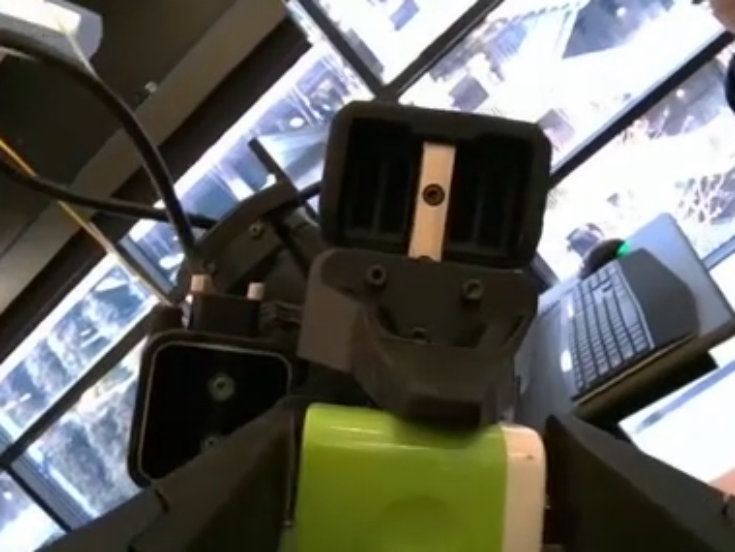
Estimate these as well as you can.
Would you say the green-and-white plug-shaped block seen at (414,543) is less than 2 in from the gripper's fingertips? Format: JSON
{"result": true}

